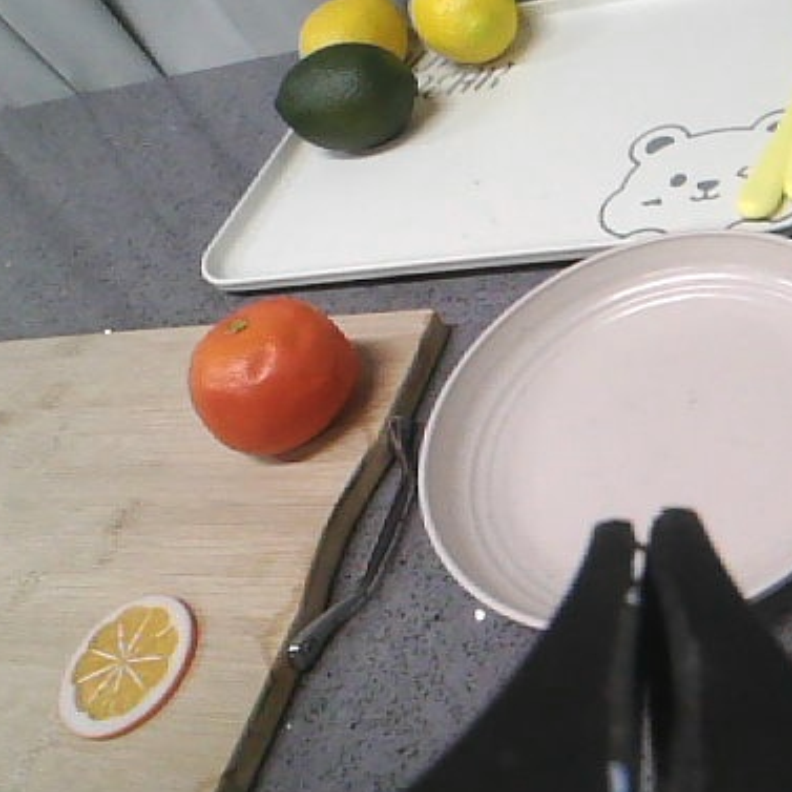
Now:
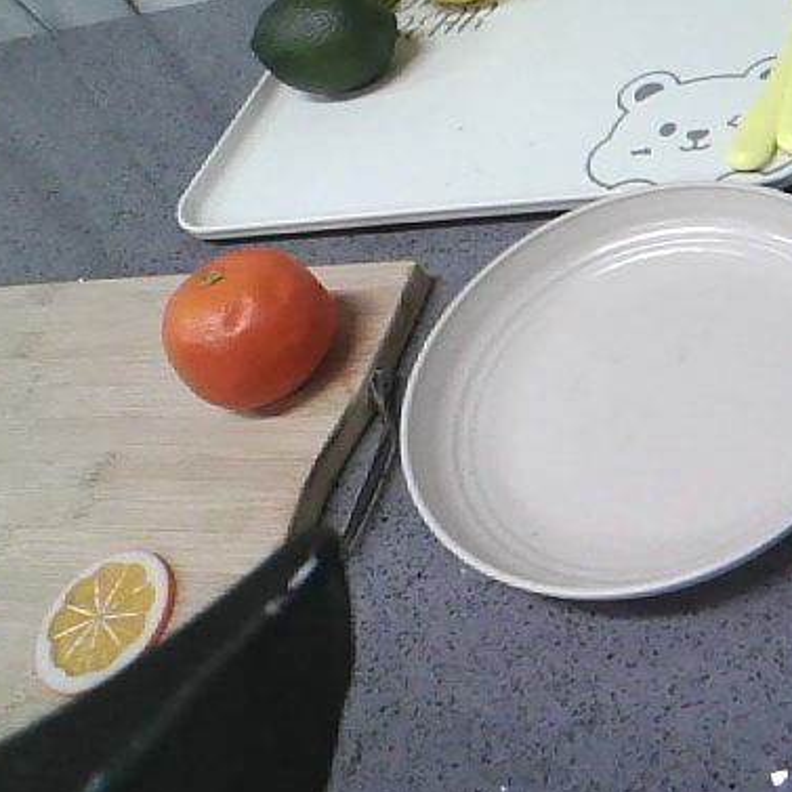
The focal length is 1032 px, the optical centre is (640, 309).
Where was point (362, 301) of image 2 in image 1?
[381, 349]
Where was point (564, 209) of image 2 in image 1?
[577, 257]
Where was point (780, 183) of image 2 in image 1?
[788, 231]
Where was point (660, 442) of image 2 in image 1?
[674, 484]
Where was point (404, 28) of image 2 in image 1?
[422, 87]
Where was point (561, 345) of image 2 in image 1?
[576, 390]
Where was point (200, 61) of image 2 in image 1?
[225, 121]
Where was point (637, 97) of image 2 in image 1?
[648, 150]
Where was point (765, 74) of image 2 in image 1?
[772, 127]
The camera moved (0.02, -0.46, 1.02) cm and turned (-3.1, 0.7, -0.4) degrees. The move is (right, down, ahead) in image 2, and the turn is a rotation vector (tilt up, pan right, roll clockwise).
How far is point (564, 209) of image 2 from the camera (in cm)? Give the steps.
In image 1: (577, 257)
Lens distortion: small
Corrected for the turn = (577, 257) rotated by (3.1, -0.7, 0.4) degrees = (565, 200)
Shift in y = 200 - 209 = -9 px, too small to triangulate
Depth by eye ≈ 50.8 cm
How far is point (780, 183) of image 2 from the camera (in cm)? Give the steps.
In image 1: (788, 231)
Lens distortion: small
Corrected for the turn = (788, 231) rotated by (3.1, -0.7, 0.4) degrees = (777, 176)
Shift in y = 176 - 183 = -7 px, too small to triangulate
Depth by eye ≈ 46.9 cm
